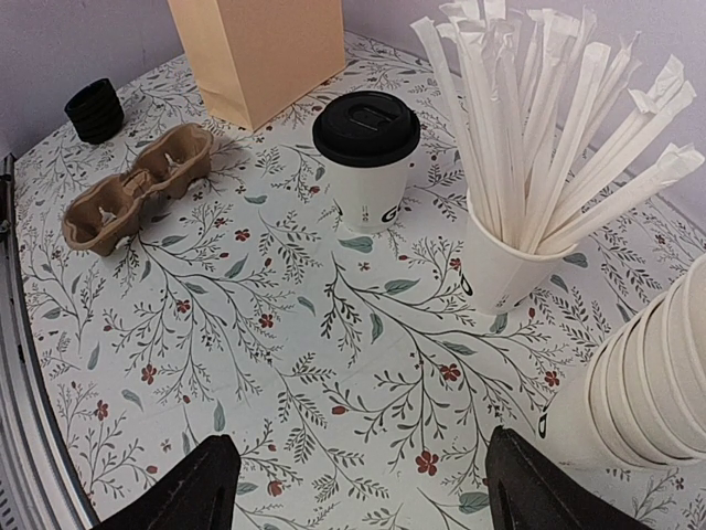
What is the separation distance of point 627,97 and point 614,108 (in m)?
0.03

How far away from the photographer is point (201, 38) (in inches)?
14.35

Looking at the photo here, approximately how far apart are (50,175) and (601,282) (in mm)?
804

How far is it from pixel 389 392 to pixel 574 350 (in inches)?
6.65

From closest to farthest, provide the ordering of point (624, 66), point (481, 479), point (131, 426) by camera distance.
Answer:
point (624, 66) → point (481, 479) → point (131, 426)

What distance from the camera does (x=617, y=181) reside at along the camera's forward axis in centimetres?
40.2

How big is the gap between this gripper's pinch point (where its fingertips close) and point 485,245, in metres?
0.18

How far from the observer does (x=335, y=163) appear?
0.29 m

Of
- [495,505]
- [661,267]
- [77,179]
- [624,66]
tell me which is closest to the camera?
[495,505]

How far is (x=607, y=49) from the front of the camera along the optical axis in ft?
0.52

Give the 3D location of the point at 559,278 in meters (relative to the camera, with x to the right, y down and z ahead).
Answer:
(0.200, 0.016, 0.330)

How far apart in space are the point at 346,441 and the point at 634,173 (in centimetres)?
49.2

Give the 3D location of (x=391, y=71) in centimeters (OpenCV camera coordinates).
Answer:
(5.9, -31.1, 55.7)

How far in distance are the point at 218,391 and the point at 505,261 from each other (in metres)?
0.24

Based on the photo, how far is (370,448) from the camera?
0.26 metres

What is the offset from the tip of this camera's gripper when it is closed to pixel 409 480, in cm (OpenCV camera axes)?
(3.9, 10.8, 15.1)

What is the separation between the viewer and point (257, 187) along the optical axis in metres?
0.42

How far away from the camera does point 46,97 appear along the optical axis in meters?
0.56

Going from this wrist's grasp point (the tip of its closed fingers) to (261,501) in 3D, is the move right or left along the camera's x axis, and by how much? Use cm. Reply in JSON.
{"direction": "left", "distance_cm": 7.1}

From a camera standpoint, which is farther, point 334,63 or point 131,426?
point 334,63

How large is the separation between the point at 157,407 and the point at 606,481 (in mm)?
384

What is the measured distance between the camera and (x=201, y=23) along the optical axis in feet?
1.12

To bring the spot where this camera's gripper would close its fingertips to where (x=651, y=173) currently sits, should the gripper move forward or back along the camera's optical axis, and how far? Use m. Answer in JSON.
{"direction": "forward", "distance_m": 0.041}

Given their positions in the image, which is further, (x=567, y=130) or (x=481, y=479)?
(x=481, y=479)

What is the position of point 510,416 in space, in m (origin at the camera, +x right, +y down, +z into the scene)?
(0.123, 0.122, 0.264)

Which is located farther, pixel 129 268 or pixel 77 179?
pixel 77 179

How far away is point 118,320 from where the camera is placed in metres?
0.33
